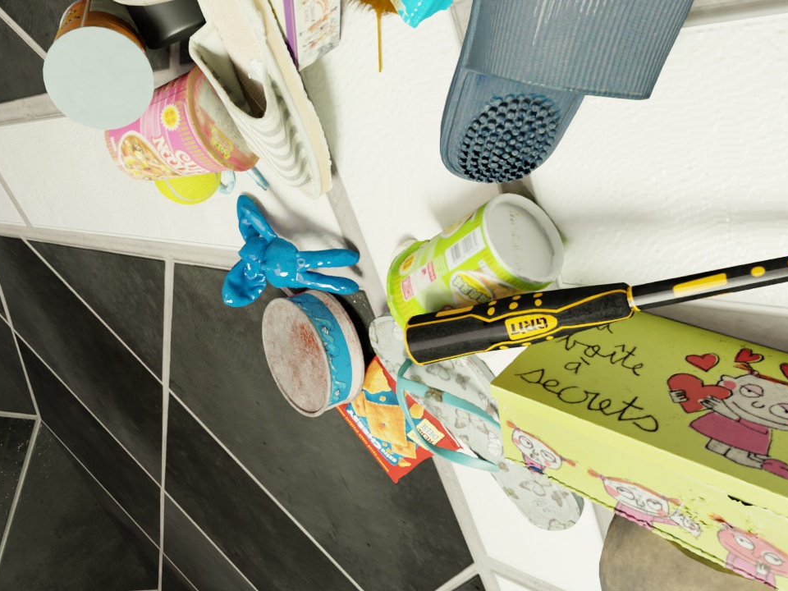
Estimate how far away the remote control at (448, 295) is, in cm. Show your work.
Opposite edges: (437, 235), (462, 355)
Real span parallel to the image plane ~ 10.6 cm
Apparent span = sqrt((462 - 437)**2 + (355 - 235)**2) = 123 px
Focal length ~ 750 px
Depth = focal length * real span / apparent span = 750 * 10.6 / 123 = 64.6 cm
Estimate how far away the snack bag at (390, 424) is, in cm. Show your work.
Opposite edges: (374, 356), (465, 450)
Real span parallel to the image plane ~ 13.9 cm
Apparent span = sqrt((465 - 374)**2 + (450 - 356)**2) = 131 px
Depth = focal length * real span / apparent span = 750 * 13.9 / 131 = 79.6 cm
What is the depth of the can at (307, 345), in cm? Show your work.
Opposite edges: (312, 289), (312, 416)
Real span parallel to the image plane ~ 13.5 cm
Apparent span = 416 - 289 = 127 px
Depth = focal length * real span / apparent span = 750 * 13.5 / 127 = 79.7 cm
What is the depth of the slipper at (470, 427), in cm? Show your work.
Opposite edges: (379, 316), (576, 524)
Real span parallel to the image plane ~ 26.4 cm
Apparent span = sqrt((576 - 379)**2 + (524 - 316)**2) = 286 px
Depth = focal length * real span / apparent span = 750 * 26.4 / 286 = 69.2 cm
